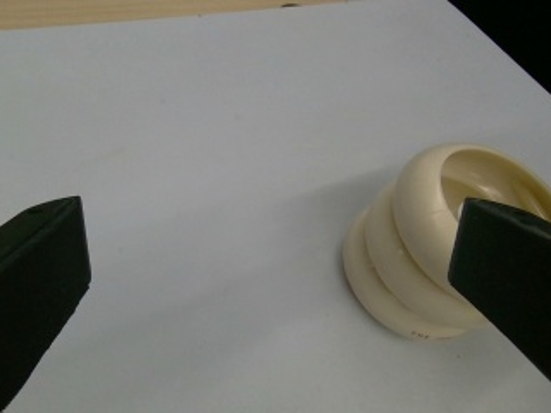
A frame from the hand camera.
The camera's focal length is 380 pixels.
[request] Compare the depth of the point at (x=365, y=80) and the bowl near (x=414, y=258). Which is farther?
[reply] The point at (x=365, y=80).
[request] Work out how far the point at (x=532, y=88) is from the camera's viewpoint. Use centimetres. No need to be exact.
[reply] 49 centimetres.
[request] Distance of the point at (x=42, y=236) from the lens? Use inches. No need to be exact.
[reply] 3 inches.
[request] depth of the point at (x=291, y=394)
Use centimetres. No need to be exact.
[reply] 22 centimetres.
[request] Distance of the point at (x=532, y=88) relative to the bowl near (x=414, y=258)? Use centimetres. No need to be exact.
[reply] 42 centimetres.
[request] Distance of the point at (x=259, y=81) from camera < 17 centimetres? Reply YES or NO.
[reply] NO.
